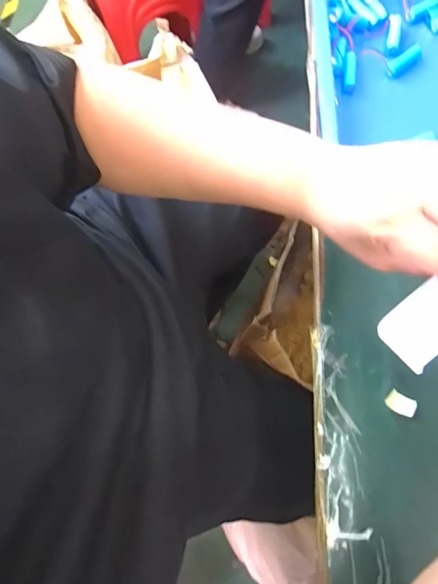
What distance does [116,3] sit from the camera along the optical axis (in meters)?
0.928

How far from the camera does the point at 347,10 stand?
0.454 meters

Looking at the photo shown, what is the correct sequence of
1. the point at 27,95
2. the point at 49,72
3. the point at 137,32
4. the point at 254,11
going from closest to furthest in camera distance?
the point at 27,95, the point at 49,72, the point at 254,11, the point at 137,32

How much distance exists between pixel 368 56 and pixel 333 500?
1.631 ft

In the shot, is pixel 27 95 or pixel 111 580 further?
pixel 27 95

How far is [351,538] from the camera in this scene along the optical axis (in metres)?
0.315

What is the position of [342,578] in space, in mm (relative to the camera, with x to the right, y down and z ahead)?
(105, 243, 310)

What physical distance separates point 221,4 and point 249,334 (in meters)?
0.812

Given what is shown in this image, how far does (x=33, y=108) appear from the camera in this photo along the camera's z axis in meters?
0.243

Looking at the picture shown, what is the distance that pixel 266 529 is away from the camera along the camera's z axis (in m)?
0.656

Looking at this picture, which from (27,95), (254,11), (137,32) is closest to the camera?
(27,95)

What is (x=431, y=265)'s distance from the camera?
8.68 inches

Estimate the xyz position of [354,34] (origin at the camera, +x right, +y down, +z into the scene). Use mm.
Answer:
(173, -329, 468)

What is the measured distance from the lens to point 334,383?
0.354 metres

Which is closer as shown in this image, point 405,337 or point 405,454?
point 405,337

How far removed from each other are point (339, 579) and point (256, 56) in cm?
154.5

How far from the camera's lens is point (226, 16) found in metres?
0.908

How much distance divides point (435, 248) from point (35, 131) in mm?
263

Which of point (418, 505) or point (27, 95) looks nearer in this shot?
point (27, 95)

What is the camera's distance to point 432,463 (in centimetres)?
32.6

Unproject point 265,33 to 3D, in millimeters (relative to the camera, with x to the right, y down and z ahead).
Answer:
(167, -936, 1325)

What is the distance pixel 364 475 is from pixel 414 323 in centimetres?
17.1

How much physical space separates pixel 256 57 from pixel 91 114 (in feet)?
4.357
